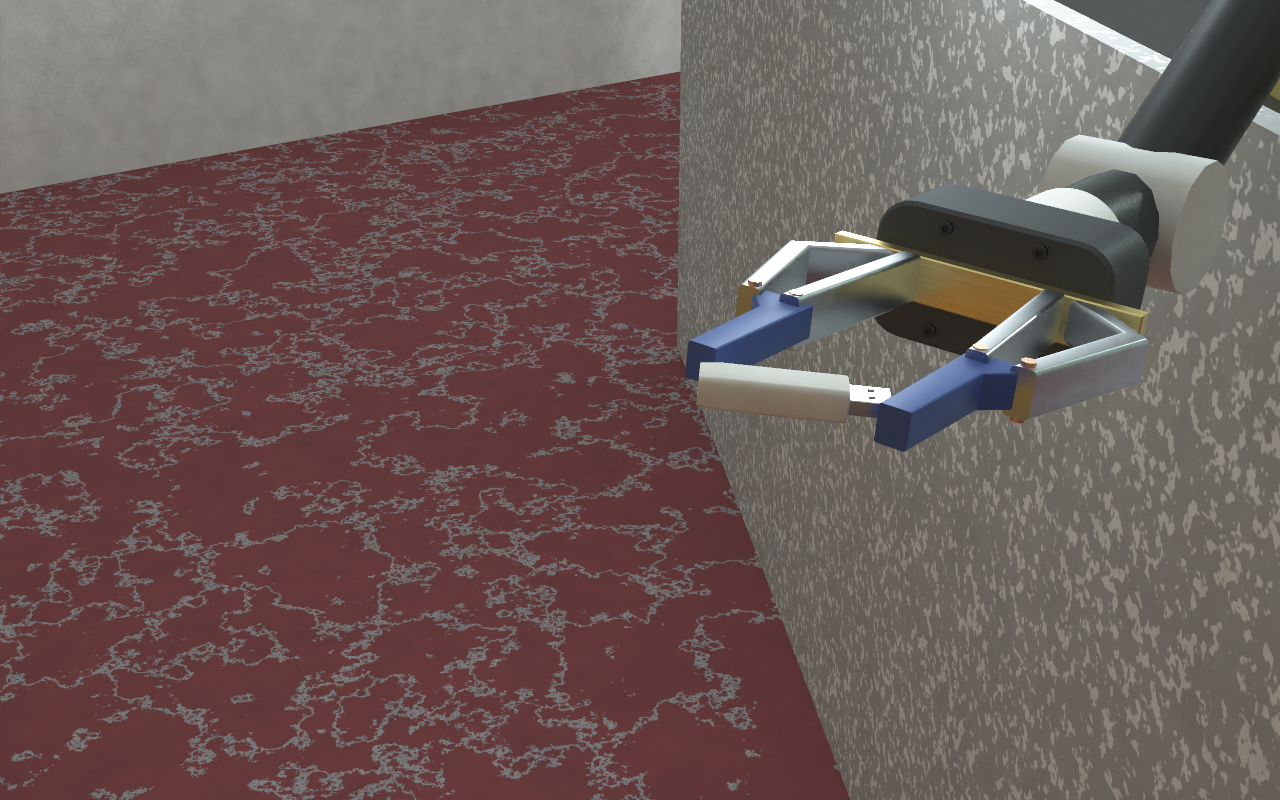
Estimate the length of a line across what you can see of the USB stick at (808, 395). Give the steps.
Physical size ≈ 4.9 cm
Edges: (698, 384), (879, 403)
Apparent size = sqrt((879 - 698)^2 + (403 - 384)^2) = 182 px
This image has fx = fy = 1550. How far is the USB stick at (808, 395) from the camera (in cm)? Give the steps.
Distance from the camera = focal length * physical size / apparent size = 1550 * 4.9 / 182 = 41.7 cm
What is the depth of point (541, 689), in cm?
178.6
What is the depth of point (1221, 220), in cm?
63.9
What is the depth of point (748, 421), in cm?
207.5
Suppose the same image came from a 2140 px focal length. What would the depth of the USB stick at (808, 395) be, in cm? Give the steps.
Distance from the camera = focal length * physical size / apparent size = 2140 * 4.9 / 182 = 57.6 cm
